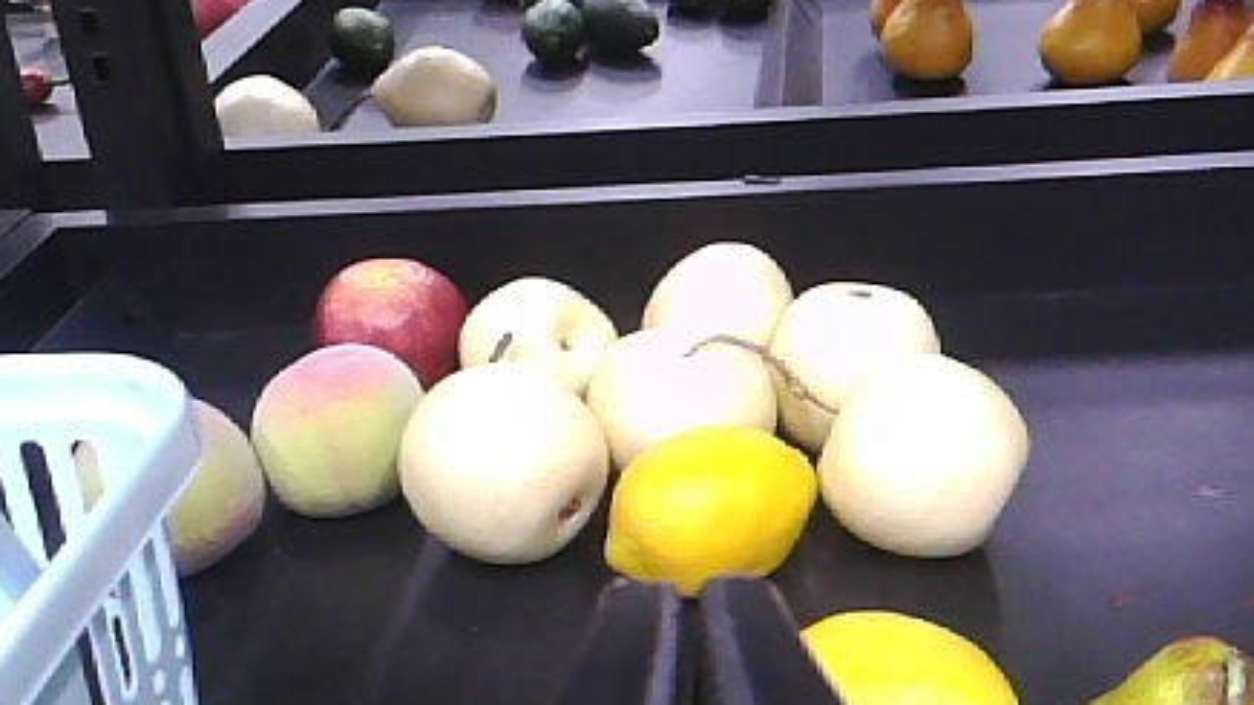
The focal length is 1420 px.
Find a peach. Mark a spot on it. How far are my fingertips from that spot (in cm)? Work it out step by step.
Where the fingertips would meet: at (675, 688), depth ≈ 12.0 cm
Peach: at (329, 415), depth ≈ 61.7 cm
Forward = object depth − fingertip depth = 61.7 − 12.0 = 49.7 cm
Right of the fingertips ≈ -14.9 cm
Down from the fingertips ≈ 0.6 cm
Straight-line distance = √(forward² + right² + down²) = √(49.7² + (-14.9)² + 0.6²) = 51.9 cm
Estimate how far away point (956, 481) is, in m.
0.55
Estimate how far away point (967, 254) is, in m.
0.80
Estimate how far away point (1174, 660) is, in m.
0.40
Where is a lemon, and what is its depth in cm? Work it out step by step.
Location: (714, 502)
Edge pixels: (611, 510), (809, 510)
Span in the image = 809 − 611 = 198 px
Physical span ≈ 7.8 cm
Depth = focal length × physical span ÷ span in the image = 1420 × 7.8 ÷ 198 = 55.9 cm
